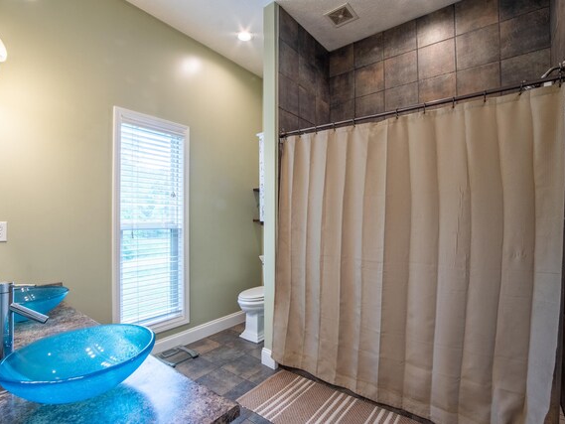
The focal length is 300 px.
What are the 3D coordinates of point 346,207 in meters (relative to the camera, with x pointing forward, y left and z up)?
(1.98, -0.43, 0.03)

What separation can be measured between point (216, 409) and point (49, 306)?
1.30 m

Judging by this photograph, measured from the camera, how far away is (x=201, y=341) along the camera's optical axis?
2.73 metres

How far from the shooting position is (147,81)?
240 cm

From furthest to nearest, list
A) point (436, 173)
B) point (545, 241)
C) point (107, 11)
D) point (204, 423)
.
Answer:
point (107, 11)
point (436, 173)
point (545, 241)
point (204, 423)

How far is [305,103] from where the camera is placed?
8.54 feet

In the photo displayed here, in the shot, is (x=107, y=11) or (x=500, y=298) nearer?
(x=500, y=298)

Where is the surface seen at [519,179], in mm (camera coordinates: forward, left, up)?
(1430, -1147, 159)

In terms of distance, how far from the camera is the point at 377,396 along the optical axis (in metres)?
1.82

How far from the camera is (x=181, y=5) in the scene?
2.32 metres

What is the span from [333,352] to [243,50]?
2.81 meters

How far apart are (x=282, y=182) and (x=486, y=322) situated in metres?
1.51

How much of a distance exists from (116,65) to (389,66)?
2.24 meters

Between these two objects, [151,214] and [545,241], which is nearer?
[545,241]

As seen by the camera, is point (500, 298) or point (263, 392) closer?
point (500, 298)

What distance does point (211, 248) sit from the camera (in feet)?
9.49

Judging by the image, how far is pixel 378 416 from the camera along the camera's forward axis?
1.74 metres

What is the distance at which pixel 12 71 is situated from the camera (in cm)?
176

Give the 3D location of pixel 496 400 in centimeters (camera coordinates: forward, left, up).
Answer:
(146, -106, -93)

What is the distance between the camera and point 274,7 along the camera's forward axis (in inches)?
90.2

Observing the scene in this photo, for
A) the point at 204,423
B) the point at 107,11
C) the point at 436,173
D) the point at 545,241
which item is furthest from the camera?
the point at 107,11

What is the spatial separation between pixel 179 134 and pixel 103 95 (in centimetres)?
62

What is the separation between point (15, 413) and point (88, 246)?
59.2 inches
